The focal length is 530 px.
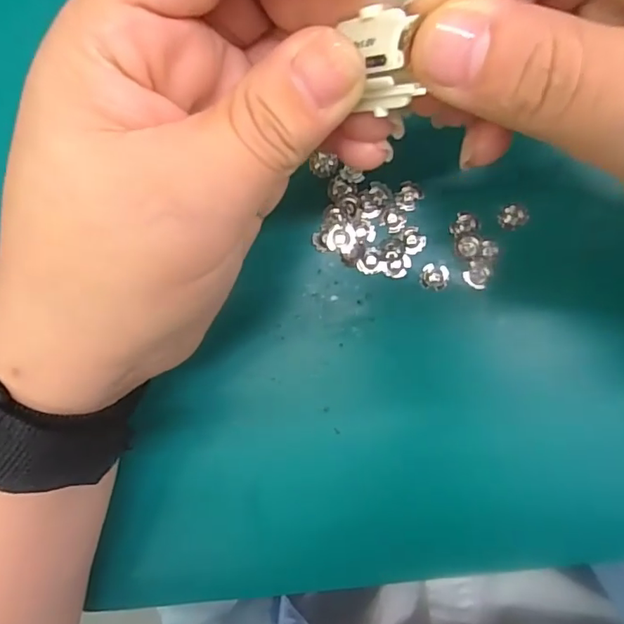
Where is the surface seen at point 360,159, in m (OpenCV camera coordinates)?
(0.013, -0.039, 0.137)

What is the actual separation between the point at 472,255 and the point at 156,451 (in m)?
0.148

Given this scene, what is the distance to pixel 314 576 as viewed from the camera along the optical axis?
0.851 feet

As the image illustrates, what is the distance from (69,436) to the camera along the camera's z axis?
5.72 inches

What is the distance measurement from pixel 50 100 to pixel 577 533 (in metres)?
0.274

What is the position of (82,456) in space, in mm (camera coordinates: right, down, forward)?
(-66, 42, 152)

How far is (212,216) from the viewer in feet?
0.377

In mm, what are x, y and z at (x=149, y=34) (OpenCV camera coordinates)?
(-33, -56, 111)

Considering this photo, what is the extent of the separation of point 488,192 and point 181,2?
0.129 metres

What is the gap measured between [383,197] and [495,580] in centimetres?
20.8

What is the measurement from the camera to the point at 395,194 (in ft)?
0.669

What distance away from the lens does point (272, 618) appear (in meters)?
0.245

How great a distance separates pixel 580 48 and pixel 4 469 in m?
0.159

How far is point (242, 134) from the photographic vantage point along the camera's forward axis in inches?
4.51

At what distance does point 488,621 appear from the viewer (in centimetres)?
24.8

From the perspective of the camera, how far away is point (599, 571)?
243 millimetres

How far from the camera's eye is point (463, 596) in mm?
267
